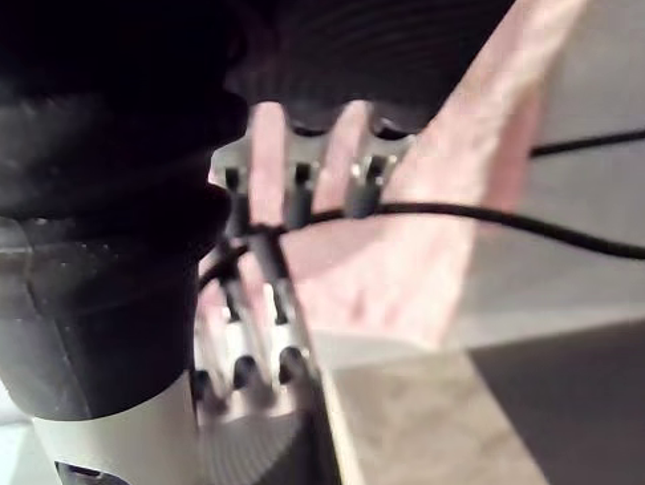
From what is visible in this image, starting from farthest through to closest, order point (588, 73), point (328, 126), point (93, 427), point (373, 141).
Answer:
point (588, 73) → point (373, 141) → point (328, 126) → point (93, 427)

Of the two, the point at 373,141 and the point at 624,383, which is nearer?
the point at 373,141

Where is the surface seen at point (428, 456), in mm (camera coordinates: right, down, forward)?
(98, 200, 372)

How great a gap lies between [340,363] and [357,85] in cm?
39.9

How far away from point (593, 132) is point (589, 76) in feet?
0.158

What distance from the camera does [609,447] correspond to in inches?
14.74

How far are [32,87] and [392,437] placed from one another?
1.367 feet

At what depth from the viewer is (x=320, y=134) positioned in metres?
0.120

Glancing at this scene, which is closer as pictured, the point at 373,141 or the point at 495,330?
the point at 373,141

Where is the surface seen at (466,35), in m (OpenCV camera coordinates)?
(0.024, -0.035, 0.076)

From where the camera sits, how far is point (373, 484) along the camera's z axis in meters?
0.354

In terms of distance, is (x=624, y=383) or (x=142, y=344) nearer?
(x=142, y=344)

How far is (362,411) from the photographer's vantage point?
0.410 m

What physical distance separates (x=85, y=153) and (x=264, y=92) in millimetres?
43

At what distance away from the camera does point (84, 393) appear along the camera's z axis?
5.7cm

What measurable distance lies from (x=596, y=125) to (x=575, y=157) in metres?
0.026

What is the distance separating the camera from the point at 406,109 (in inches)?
3.76

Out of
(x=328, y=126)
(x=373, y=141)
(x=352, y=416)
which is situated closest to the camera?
(x=328, y=126)

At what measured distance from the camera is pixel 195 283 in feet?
0.218

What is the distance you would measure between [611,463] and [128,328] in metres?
0.454

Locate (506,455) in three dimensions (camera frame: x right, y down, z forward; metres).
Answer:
(0.167, 0.195, 0.371)

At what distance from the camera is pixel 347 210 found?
0.175 metres

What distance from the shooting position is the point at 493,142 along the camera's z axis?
32.3 cm
